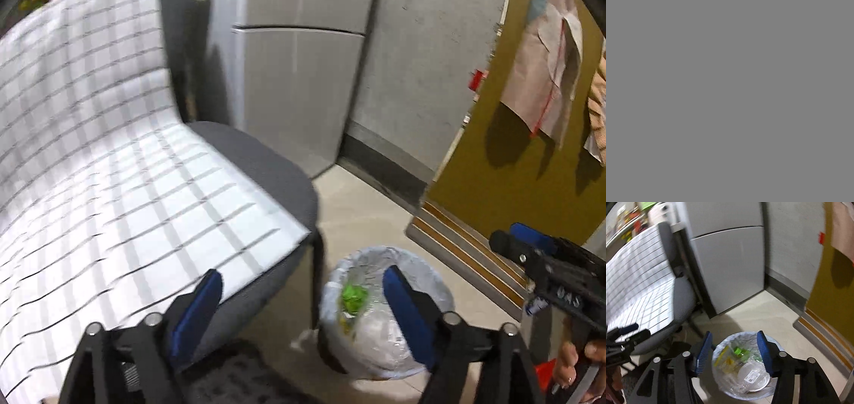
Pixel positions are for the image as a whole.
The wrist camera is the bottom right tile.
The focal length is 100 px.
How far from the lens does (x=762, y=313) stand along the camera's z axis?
0.81 metres

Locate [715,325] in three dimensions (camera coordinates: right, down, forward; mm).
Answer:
(-112, 175, 795)

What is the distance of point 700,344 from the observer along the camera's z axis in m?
0.09

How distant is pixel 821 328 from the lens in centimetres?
56.6

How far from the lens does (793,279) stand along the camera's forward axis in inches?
27.65

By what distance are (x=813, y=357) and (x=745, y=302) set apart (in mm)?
718

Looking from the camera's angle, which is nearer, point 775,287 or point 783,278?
point 783,278

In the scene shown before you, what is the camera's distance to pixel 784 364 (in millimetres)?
59

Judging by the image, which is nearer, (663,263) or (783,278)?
(663,263)

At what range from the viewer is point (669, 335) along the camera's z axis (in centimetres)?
24.4

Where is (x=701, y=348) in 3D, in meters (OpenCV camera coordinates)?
(-0.025, 0.040, 0.084)

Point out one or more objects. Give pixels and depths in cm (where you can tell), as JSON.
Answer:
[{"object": "clear container", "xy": [746, 377]}, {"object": "shelf clutter", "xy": [629, 220]}, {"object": "bin", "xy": [722, 344], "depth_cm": 38.0}]

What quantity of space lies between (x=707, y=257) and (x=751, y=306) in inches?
21.08

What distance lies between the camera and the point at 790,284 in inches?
29.64

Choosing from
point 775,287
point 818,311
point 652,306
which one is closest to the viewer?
point 652,306

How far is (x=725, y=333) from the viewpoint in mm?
735

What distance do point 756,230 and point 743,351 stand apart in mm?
749

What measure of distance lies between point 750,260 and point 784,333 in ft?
1.89
